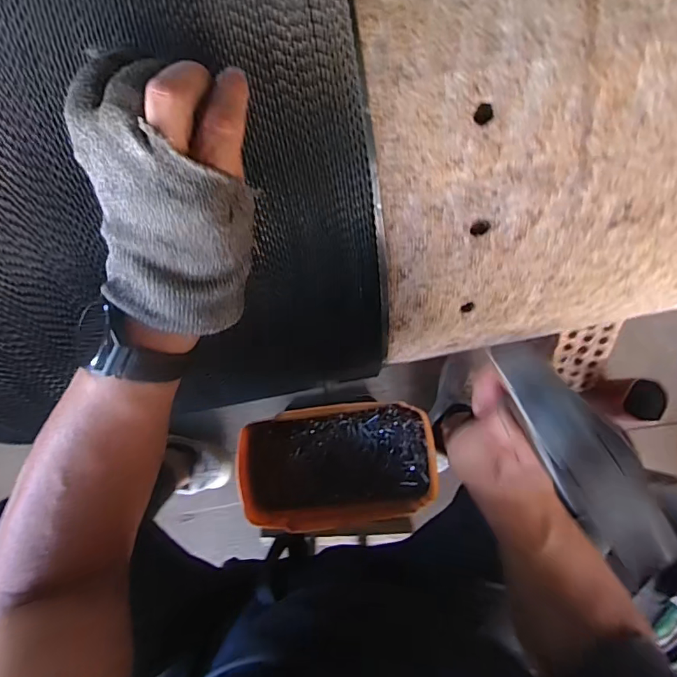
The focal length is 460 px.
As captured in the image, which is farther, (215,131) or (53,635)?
(53,635)

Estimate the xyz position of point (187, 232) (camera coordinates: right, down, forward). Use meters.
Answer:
(-0.079, -0.056, 0.242)

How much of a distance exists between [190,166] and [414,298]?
227 millimetres

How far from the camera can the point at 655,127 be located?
1.089ft

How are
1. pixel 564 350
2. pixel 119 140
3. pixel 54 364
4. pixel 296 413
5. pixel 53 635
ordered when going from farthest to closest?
pixel 564 350 > pixel 296 413 > pixel 54 364 > pixel 53 635 > pixel 119 140

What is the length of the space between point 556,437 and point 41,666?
0.319m

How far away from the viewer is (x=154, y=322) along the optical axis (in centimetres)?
27.9

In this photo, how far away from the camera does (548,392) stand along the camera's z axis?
0.574 ft

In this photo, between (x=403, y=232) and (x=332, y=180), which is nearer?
(x=332, y=180)

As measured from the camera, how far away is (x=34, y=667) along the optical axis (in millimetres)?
273

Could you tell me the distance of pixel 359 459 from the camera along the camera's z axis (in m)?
0.535

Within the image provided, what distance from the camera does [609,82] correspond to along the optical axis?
1.033ft

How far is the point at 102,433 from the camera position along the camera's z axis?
0.296 m

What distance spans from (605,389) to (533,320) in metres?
0.518

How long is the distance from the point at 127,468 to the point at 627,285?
0.463 metres

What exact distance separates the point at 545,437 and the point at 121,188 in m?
0.229

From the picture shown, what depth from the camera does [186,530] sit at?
0.868 meters

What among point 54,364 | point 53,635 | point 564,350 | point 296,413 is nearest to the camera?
point 53,635

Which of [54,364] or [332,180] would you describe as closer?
[332,180]

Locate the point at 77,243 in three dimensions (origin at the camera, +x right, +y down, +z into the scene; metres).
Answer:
(-0.177, -0.065, 0.313)

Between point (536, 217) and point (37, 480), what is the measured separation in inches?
15.65

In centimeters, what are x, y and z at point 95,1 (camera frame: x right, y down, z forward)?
(-14.1, -19.5, 26.7)

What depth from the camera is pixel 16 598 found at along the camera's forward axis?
28.4 cm
